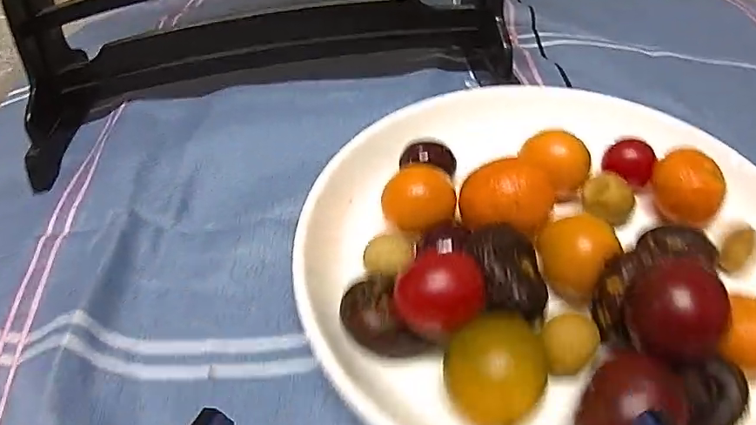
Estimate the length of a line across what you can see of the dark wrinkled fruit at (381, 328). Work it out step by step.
Physical size ≈ 3.2 cm
Opposite edges: (357, 281), (397, 357)
Size in pixels = √((397 - 357)² + (357 - 281)²) = 86 px
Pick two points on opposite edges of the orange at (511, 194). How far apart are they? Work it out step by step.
Physical size ≈ 4.2 cm
Opposite edges: (461, 189), (554, 200)
Size in pixels = √((554 - 461)² + (200 - 189)²) = 94 px
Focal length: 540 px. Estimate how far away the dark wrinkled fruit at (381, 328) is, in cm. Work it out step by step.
Distance = focal length × physical size / size in pixels = 540 × 3.2 / 86 = 20.1 cm
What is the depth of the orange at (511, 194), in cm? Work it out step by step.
Distance = focal length × physical size / size in pixels = 540 × 4.2 / 94 = 24.1 cm
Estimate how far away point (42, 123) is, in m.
0.302
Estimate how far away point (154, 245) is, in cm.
25.8
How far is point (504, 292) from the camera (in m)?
0.194
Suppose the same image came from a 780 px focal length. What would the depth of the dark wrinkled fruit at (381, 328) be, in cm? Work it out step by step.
Distance = focal length × physical size / size in pixels = 780 × 3.2 / 86 = 29.0 cm
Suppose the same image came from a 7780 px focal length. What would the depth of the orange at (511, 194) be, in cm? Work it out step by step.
Distance = focal length × physical size / size in pixels = 7780 × 4.2 / 94 = 347.6 cm
